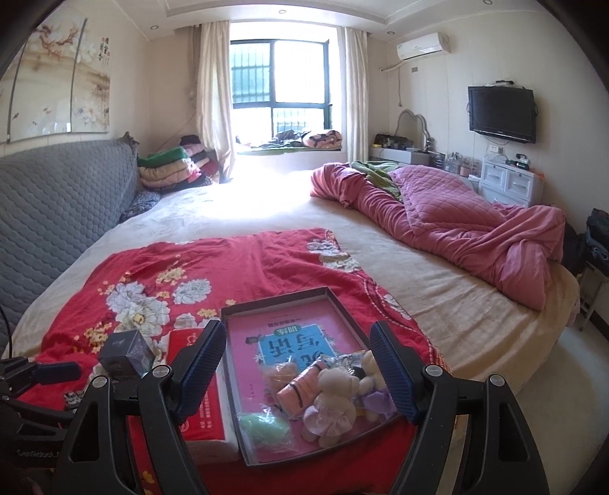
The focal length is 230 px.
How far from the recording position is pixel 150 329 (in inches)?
16.30

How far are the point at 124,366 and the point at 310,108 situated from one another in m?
4.05

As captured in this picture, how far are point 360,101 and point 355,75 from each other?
0.39m

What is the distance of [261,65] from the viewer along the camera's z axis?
8.904 ft

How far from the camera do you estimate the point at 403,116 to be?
8.917 feet

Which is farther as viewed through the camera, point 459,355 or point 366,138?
point 366,138

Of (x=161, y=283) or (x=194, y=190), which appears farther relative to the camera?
(x=194, y=190)

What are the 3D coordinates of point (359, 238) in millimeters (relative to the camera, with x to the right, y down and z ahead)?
(207, -78, 796)

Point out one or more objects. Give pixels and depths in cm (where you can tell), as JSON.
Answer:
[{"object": "shallow dark tray", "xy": [311, 320], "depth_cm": 44.5}, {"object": "rumpled pink quilt", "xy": [476, 225], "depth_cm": 64.0}, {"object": "red tissue pack", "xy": [208, 415], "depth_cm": 19.7}, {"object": "dark box", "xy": [128, 354], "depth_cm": 27.8}, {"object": "grey padded headboard", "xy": [57, 206]}, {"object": "red flowered quilt", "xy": [228, 263], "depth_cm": 66.0}]

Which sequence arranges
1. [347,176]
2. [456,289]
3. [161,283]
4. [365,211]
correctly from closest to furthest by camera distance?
[456,289] < [161,283] < [365,211] < [347,176]

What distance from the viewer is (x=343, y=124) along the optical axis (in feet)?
9.23

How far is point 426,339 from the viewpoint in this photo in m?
0.36

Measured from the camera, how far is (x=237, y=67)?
263.3cm

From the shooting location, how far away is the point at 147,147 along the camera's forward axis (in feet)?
7.01

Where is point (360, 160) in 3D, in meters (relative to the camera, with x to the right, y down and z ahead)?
(0.827, -1.370, 2.933)

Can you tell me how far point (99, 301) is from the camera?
18.79 inches

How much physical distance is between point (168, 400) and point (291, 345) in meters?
0.35

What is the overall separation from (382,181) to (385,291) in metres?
0.75
